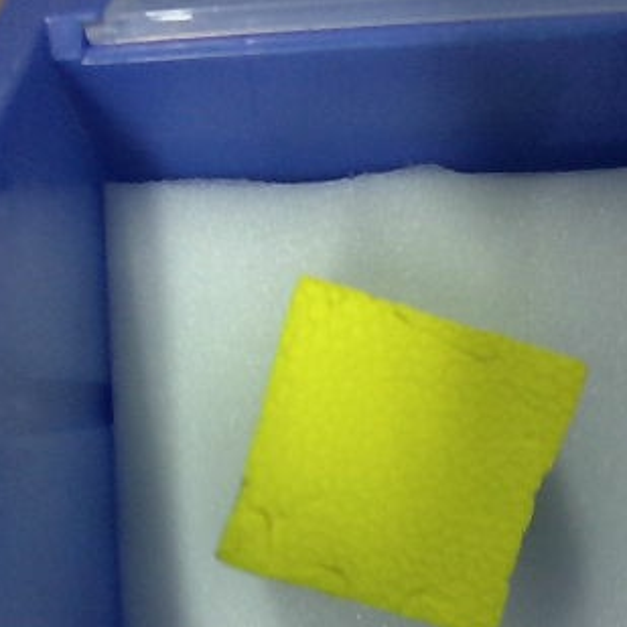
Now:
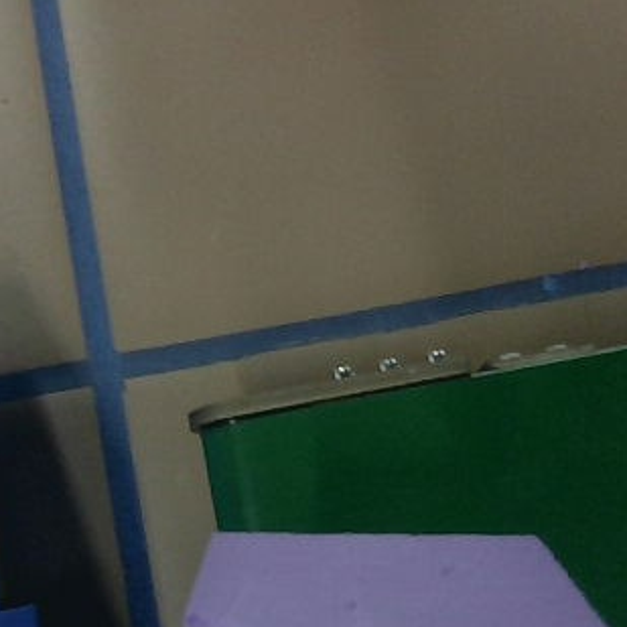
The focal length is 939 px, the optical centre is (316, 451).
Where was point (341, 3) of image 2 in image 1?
out of view
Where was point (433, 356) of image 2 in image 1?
out of view
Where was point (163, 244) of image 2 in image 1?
out of view
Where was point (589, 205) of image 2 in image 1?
out of view
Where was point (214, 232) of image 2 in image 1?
out of view
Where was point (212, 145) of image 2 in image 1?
out of view
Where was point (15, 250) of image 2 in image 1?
out of view
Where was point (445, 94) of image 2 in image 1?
out of view
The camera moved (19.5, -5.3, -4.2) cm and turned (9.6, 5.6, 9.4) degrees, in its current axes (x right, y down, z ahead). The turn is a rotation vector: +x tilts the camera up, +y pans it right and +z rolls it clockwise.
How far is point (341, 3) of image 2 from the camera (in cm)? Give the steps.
Same point in image 1: out of view, so can't triangulate
Estimated depth ≈ 35.5 cm
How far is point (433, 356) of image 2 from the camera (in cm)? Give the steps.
Same point in image 1: out of view, so can't triangulate
Estimated depth ≈ 33.8 cm
